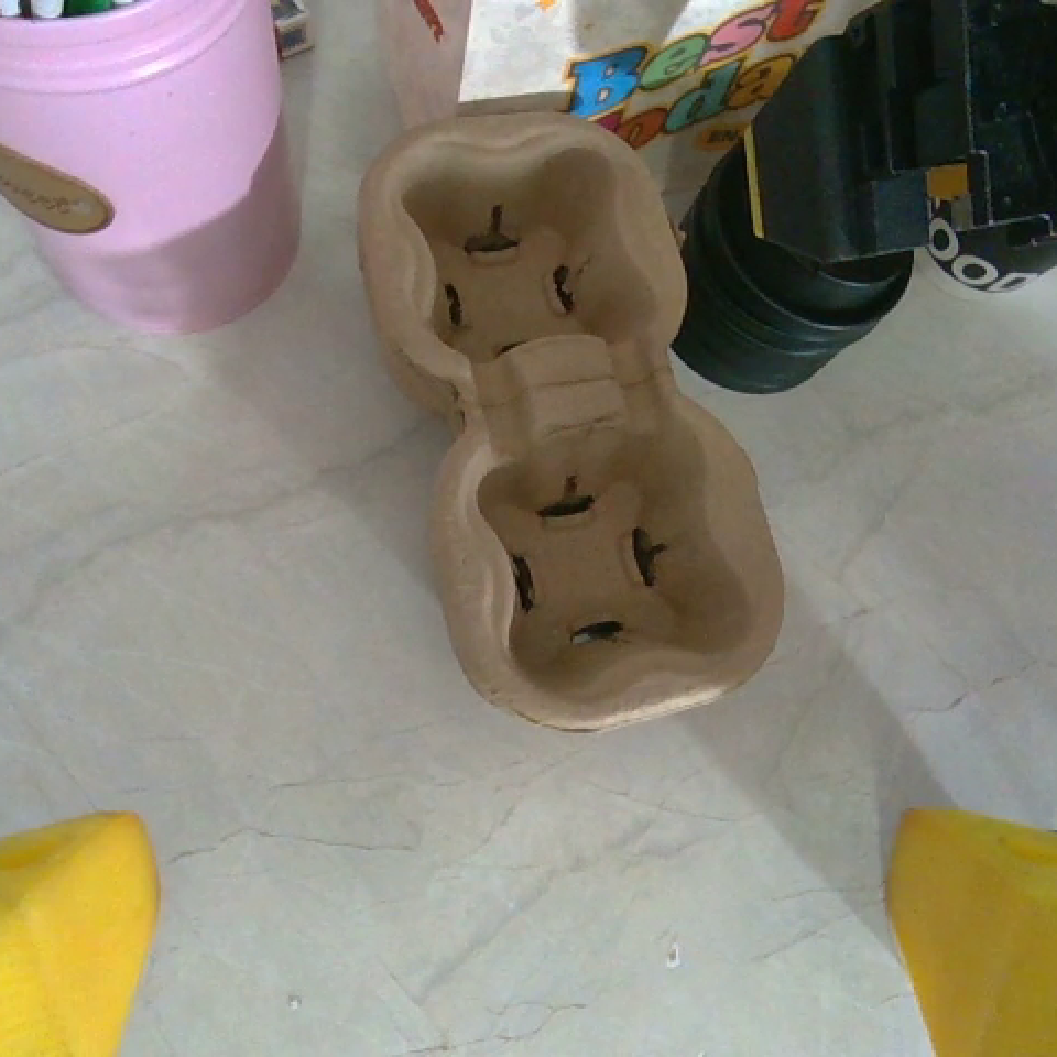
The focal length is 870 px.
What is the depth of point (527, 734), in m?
0.333
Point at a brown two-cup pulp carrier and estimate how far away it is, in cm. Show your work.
Position in the image: (606, 560)
Opposite edges: (494, 118), (644, 718)
Span in the image = √((644 - 494)² + (718 - 118)²) = 618 px
Actual span ≈ 21.4 cm
Distance from the camera = focal length · actual span / span in the image = 870 · 21.4 / 618 = 30.1 cm
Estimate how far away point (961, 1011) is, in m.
0.081
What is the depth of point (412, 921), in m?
0.309
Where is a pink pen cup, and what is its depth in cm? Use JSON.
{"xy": [126, 126], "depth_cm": 24.4}
